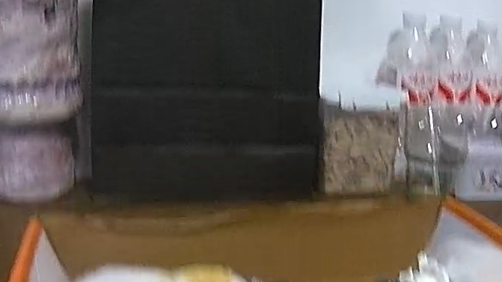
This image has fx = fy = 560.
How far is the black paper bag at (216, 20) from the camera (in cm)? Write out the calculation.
Physical span: about 24.5 cm
Endpoints: (93, 18), (320, 22)
Span in pixels = sqrt((320 - 93)^2 + (22 - 18)^2) = 227 px
Distance from the camera = focal length * physical span / span in pixels = 560 * 24.5 / 227 = 60.4 cm
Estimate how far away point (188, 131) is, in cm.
61.1
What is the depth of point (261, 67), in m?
0.601
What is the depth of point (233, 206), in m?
0.629
